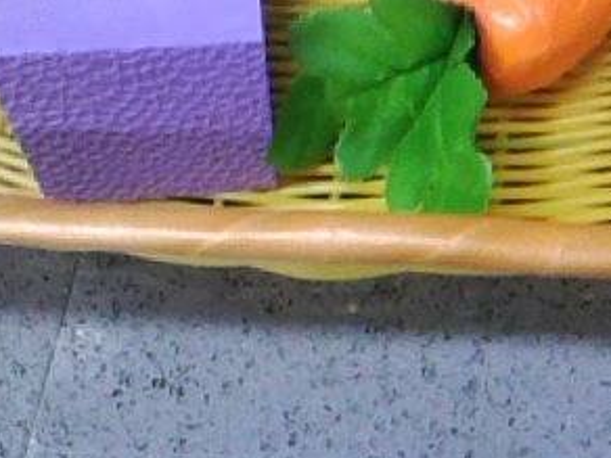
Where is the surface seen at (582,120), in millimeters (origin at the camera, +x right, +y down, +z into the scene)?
(76, -30, 278)

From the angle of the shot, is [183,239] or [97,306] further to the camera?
[97,306]

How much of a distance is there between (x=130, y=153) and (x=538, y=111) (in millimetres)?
110

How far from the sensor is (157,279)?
28.2cm

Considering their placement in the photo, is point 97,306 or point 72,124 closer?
point 72,124

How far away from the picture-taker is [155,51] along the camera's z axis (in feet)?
0.75

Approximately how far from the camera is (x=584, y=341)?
0.26 metres

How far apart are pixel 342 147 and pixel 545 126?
0.183ft

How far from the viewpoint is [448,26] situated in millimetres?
260

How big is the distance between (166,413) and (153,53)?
92mm

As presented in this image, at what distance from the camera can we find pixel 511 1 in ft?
0.85

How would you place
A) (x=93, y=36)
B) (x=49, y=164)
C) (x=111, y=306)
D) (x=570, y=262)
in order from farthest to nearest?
(x=111, y=306) > (x=49, y=164) > (x=93, y=36) > (x=570, y=262)

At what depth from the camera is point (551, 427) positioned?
0.832 feet

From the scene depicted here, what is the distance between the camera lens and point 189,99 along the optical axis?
241 mm

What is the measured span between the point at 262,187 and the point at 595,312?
0.09 metres

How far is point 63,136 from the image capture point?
0.819 feet

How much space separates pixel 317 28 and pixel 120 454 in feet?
0.39

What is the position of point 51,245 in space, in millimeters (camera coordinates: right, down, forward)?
(-49, 3, 206)

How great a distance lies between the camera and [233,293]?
0.28m

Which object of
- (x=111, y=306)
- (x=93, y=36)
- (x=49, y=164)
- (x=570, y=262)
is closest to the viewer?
(x=570, y=262)

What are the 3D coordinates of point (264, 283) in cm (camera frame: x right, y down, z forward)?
(-1.1, 1.5, 27.9)

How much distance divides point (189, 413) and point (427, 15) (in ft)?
0.38
